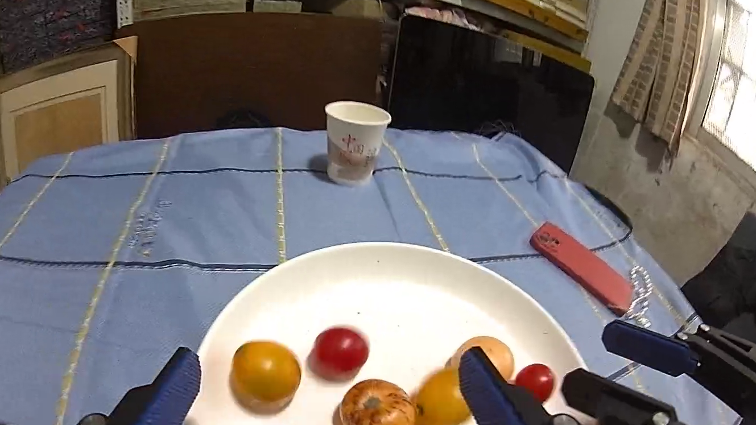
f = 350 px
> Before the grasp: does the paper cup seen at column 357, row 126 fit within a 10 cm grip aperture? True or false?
true
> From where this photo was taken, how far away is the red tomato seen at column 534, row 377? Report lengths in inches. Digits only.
7.3
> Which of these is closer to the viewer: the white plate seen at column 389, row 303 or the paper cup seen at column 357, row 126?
white plate
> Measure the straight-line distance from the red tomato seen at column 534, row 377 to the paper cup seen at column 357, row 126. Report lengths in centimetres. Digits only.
28.0
